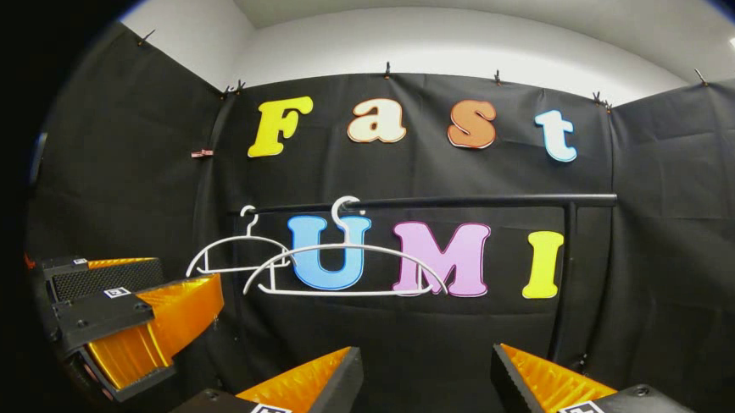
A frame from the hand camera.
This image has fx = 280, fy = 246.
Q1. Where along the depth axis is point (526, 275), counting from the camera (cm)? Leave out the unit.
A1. 86.2

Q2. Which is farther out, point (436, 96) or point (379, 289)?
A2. point (436, 96)

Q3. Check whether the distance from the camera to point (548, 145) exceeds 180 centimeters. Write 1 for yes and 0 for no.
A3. 0

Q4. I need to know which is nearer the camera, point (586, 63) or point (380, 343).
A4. point (380, 343)

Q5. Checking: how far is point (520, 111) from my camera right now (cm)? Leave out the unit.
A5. 105.6

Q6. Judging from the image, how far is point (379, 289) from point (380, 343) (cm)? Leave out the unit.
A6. 23.8

